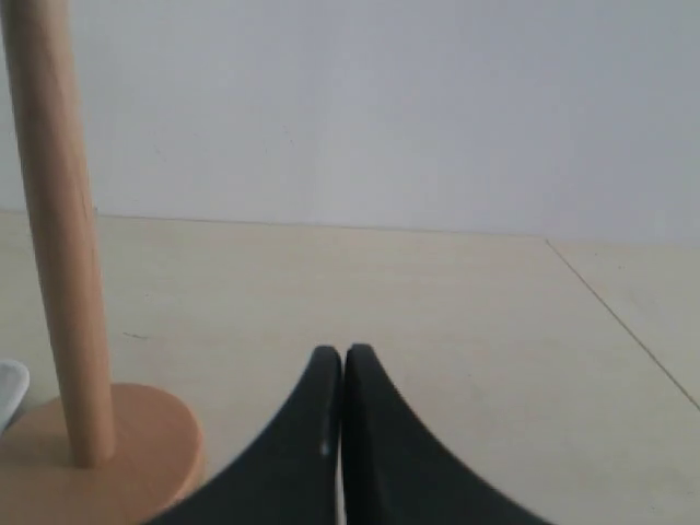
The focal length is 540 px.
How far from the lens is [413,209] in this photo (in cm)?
69.5

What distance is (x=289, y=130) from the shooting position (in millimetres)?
636

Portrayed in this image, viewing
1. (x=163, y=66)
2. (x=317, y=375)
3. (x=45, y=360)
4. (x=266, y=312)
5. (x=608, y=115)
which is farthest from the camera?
(x=608, y=115)

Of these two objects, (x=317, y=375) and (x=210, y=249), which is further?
(x=210, y=249)

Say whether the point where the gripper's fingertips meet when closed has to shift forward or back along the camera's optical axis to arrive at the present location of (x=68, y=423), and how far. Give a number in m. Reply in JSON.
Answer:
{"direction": "forward", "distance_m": 0.195}

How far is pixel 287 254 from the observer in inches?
24.75

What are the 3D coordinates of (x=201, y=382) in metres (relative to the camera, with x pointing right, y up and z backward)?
(-0.116, -0.112, -0.429)

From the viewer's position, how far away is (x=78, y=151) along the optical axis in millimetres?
247

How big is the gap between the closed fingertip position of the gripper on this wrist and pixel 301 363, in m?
0.349

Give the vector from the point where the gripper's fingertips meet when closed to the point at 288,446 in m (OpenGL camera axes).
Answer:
(-0.008, 0.003, 0.043)

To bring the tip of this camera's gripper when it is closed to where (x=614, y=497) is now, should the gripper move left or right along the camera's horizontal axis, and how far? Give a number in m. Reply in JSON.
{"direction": "right", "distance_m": 0.179}

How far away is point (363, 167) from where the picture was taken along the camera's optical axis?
66.3 cm

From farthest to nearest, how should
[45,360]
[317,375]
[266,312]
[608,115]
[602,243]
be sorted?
1. [602,243]
2. [608,115]
3. [266,312]
4. [45,360]
5. [317,375]

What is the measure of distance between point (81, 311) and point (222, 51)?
0.393 m

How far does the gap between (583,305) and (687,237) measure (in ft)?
0.873

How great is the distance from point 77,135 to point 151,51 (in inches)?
15.25

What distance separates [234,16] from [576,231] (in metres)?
0.503

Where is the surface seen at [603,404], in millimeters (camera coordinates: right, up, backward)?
(210, -135, -448)

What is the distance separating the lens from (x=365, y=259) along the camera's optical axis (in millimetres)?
635

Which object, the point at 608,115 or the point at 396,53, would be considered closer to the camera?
the point at 396,53

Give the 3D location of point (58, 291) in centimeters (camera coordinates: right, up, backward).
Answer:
(-14.4, -2.5, -27.0)

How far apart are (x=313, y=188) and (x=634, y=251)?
433 millimetres

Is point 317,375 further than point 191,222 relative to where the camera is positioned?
No

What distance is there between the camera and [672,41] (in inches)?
23.80

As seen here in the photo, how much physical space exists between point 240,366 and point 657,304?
1.503 feet

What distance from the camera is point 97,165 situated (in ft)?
2.118

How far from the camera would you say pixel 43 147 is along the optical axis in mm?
234
